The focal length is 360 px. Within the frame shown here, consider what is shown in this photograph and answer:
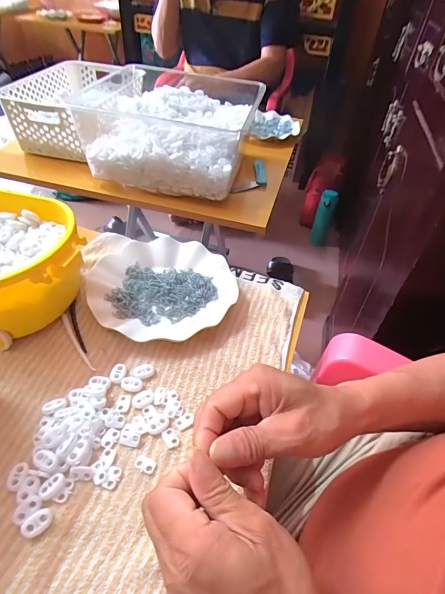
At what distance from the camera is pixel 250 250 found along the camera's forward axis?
4.216ft

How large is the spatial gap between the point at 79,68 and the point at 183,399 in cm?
86.3

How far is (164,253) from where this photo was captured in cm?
51.0

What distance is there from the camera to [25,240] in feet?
1.364

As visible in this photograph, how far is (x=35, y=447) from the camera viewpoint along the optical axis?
1.039ft

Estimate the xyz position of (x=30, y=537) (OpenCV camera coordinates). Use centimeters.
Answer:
(-14.8, 18.5, 27.3)

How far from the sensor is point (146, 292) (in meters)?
0.462

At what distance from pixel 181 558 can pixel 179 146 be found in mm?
572

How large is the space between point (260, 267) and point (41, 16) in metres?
1.905

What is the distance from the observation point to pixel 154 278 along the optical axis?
478 mm

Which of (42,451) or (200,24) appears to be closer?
(42,451)

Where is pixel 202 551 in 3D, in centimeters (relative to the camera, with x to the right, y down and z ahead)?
(-1.0, 13.4, 18.7)

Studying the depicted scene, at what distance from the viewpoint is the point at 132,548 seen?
27.6 cm

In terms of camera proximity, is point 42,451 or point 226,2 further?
point 226,2

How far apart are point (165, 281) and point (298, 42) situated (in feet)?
4.332

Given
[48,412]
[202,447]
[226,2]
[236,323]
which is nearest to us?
[202,447]

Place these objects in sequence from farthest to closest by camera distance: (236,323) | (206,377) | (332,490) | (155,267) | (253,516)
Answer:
(155,267)
(236,323)
(206,377)
(332,490)
(253,516)

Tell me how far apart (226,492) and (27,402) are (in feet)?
0.785

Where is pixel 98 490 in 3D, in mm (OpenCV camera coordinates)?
(-106, 165, 302)

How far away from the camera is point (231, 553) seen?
19.0 cm

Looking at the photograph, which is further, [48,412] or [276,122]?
[276,122]

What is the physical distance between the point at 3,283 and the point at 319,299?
3.773 feet

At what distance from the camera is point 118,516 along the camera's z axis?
0.291m
